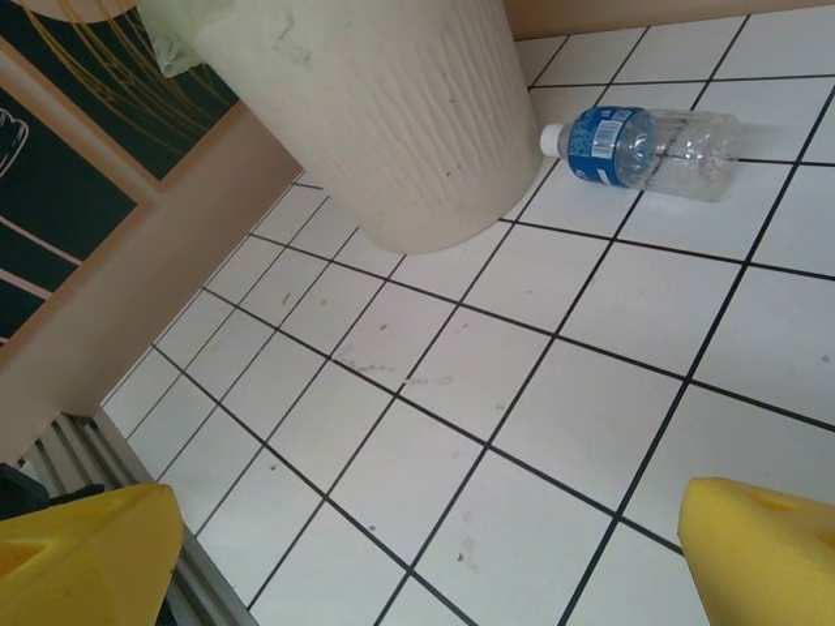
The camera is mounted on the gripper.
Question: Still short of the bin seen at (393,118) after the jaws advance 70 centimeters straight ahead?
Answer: no

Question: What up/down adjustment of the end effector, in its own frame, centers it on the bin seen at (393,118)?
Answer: up 3.4 centimeters

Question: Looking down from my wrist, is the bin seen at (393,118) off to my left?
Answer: yes

